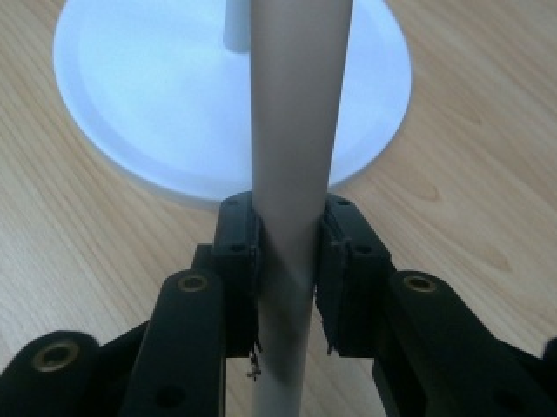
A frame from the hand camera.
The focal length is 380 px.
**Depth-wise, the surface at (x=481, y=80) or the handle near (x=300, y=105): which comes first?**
The handle near (x=300, y=105).

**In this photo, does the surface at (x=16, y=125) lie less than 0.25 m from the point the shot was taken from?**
Yep.

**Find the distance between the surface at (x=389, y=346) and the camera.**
0.075 m.

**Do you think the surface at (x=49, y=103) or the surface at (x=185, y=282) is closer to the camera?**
The surface at (x=185, y=282).

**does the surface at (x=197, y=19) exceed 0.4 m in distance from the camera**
Nope.

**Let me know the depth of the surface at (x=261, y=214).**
0.088 m.

